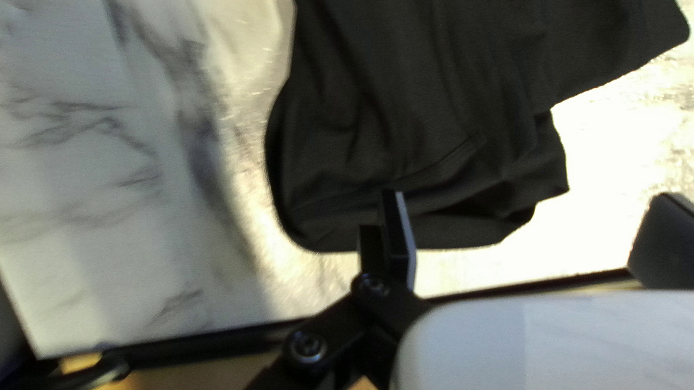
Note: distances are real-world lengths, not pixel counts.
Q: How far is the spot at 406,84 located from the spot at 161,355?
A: 295 mm
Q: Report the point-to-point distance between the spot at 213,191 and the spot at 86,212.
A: 102 mm
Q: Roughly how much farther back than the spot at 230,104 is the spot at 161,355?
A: 47 mm
